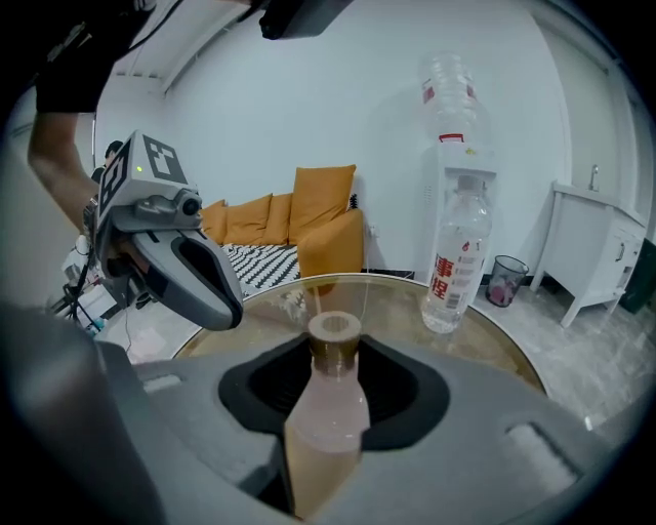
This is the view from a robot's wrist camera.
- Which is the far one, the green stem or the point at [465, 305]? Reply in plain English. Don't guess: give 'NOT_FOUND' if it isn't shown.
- NOT_FOUND
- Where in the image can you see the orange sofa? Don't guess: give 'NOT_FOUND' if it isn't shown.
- [306, 221]
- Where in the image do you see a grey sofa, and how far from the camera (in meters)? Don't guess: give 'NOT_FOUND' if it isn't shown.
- NOT_FOUND
